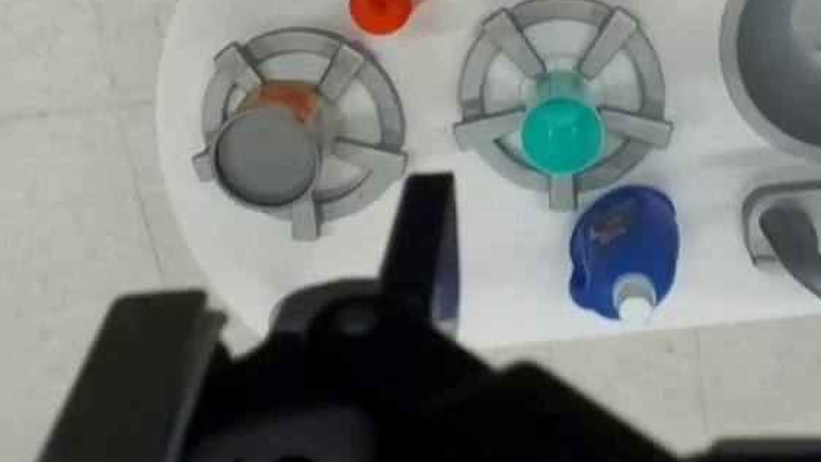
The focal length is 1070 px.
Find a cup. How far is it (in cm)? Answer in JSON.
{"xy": [562, 133], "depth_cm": 65.0}
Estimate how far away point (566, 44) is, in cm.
67.4
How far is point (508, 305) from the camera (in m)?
0.73
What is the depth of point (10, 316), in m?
1.27
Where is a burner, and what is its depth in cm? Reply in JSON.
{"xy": [613, 41], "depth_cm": 65.9}
